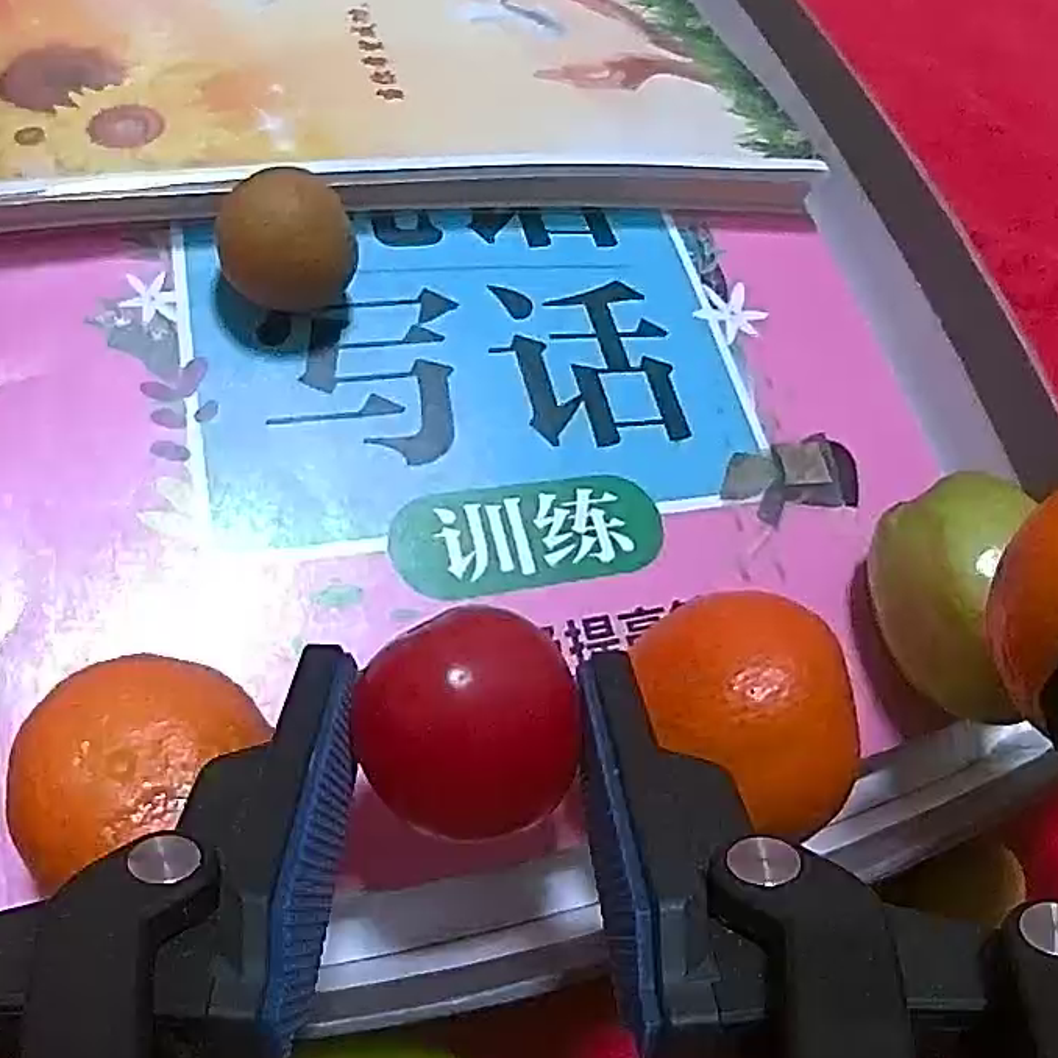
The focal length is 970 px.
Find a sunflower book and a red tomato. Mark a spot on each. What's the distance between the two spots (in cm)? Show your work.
Sunflower book: pixel (372, 17), depth ~ 22.5 cm
Red tomato: pixel (468, 715), depth ~ 10.6 cm
Offset in the image plane ~ 13.7 cm
Depth offset = 22.5 - 10.6 = 11.9 cm
Straight-line distance = sqrt(offset in the image plane**2 + depth offset**2) = sqrt(13.7**2 + 11.9**2) = 18.1 cm
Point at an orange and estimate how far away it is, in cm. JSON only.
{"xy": [122, 759], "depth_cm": 10.5}
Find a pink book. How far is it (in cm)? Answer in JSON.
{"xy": [60, 486], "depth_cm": 15.2}
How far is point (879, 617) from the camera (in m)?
0.167
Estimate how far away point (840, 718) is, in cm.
12.6
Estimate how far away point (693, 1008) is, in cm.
6.5
